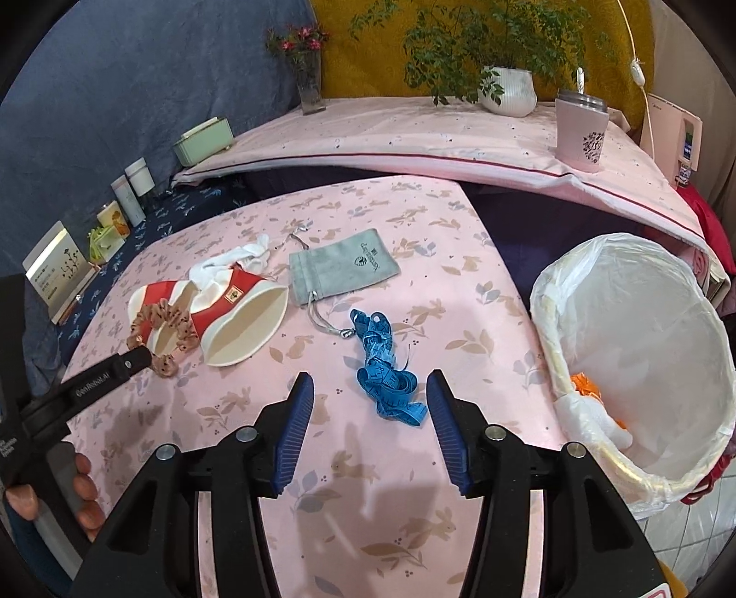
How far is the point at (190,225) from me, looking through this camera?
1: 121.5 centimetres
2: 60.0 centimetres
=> 2
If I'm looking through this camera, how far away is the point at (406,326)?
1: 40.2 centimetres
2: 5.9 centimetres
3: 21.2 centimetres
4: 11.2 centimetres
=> 3
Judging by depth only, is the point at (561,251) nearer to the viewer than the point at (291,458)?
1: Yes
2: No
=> 2
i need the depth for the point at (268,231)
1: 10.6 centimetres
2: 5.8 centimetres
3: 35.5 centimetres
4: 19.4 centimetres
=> 3
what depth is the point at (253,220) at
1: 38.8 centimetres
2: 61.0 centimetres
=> 1
